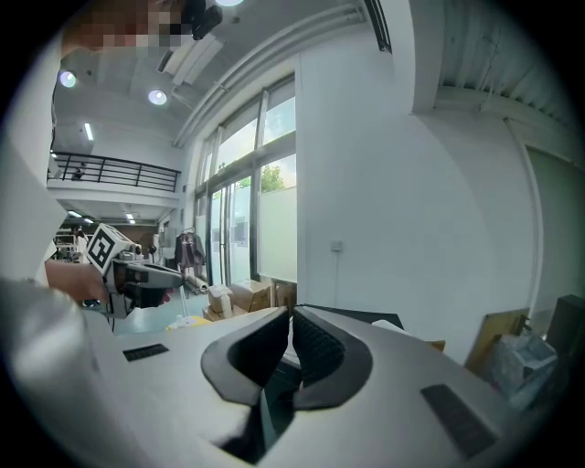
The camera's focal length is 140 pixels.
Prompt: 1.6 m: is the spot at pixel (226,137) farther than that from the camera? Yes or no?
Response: yes

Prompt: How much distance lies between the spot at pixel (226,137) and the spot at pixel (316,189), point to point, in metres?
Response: 3.290

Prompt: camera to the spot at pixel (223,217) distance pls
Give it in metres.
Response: 2.585

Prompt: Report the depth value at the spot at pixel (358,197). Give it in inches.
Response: 40.7

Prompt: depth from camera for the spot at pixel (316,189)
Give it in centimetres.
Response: 122.7

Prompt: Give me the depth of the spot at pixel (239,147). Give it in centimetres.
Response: 247.6

